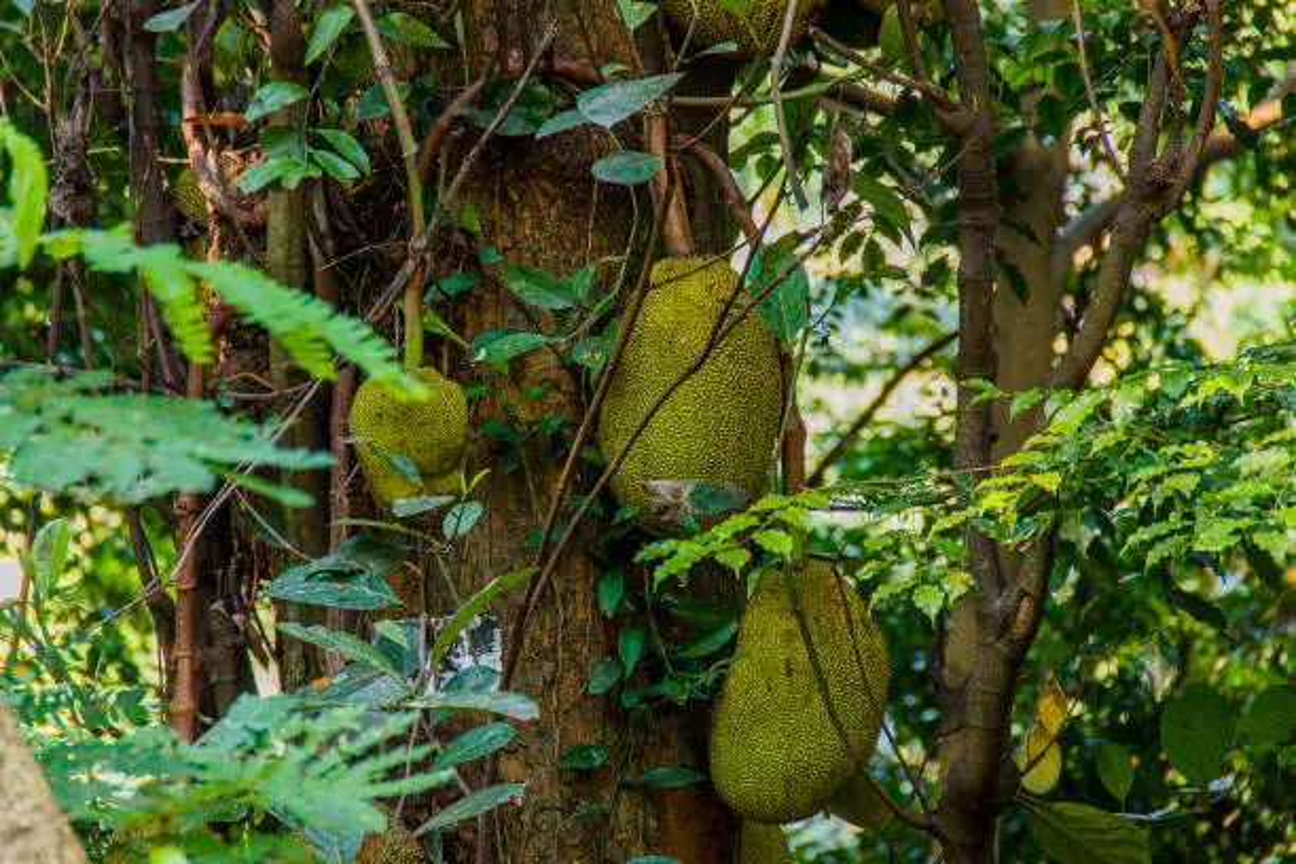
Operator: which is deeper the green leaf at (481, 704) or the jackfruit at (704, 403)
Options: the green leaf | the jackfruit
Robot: the jackfruit
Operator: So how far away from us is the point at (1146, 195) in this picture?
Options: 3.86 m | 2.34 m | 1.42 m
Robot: 3.86 m
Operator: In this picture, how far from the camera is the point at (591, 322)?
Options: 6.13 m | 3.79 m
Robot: 3.79 m
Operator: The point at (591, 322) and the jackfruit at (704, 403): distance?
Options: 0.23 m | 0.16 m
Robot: 0.23 m
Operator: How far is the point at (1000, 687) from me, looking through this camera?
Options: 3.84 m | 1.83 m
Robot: 3.84 m
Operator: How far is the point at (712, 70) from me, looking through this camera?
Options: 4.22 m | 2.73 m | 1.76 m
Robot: 4.22 m
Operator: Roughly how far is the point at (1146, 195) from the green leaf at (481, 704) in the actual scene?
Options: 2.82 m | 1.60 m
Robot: 1.60 m
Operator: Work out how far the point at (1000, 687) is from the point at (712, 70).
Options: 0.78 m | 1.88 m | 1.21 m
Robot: 1.21 m
